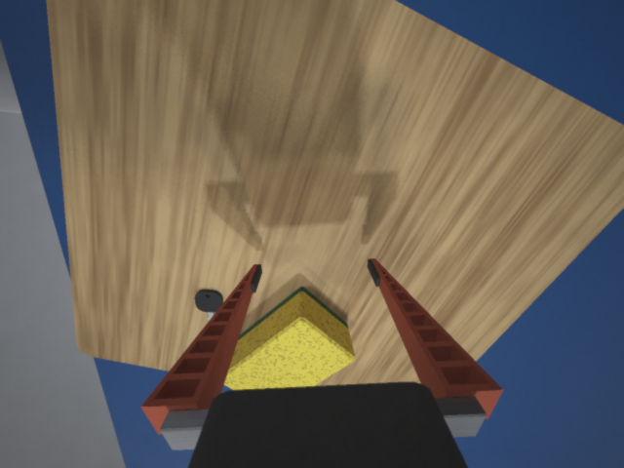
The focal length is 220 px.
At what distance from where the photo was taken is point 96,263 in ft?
0.604

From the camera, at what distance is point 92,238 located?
0.175 m

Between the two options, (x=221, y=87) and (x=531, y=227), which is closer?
(x=221, y=87)

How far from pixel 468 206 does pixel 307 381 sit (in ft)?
0.666

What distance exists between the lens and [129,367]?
0.779ft

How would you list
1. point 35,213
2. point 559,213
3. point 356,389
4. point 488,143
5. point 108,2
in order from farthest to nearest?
1. point 35,213
2. point 559,213
3. point 488,143
4. point 108,2
5. point 356,389

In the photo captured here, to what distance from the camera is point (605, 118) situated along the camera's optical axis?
5.93 inches

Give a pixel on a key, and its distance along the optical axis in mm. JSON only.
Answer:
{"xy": [209, 301], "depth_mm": 200}

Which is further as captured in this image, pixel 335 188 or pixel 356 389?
pixel 335 188

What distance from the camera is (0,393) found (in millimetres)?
1524

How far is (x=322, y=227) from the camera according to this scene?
0.177 m

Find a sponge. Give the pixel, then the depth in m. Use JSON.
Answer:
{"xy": [292, 346], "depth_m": 0.175}

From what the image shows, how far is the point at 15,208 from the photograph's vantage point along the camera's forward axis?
100.4 cm

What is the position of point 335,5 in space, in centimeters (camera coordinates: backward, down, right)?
(-12.3, -13.0, 1.4)

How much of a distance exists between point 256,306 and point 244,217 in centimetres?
9.1

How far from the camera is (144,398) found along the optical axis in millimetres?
260

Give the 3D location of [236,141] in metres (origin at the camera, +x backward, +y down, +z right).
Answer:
(-0.149, -0.064, -0.052)

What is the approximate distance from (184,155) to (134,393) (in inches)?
11.49

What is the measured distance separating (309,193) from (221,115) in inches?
3.08
